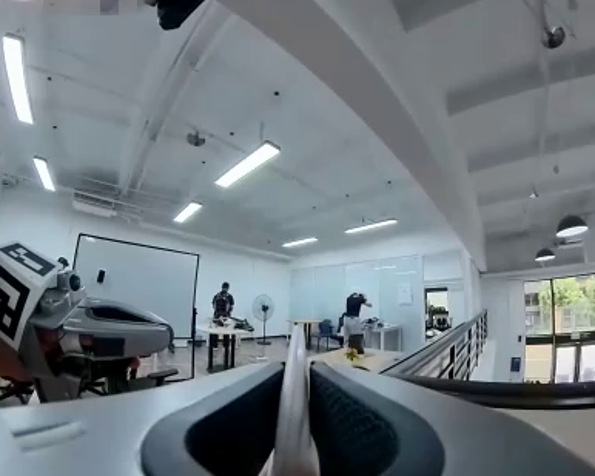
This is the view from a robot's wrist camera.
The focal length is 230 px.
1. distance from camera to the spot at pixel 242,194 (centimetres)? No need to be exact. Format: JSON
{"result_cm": 544}
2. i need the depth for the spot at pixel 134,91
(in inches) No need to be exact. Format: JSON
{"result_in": 91}
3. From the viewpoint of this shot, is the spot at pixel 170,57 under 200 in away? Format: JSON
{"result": true}
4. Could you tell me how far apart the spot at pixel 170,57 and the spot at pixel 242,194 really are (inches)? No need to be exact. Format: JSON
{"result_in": 141}
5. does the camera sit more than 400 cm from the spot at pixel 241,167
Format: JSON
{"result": false}
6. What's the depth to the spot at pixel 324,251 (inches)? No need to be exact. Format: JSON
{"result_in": 266}
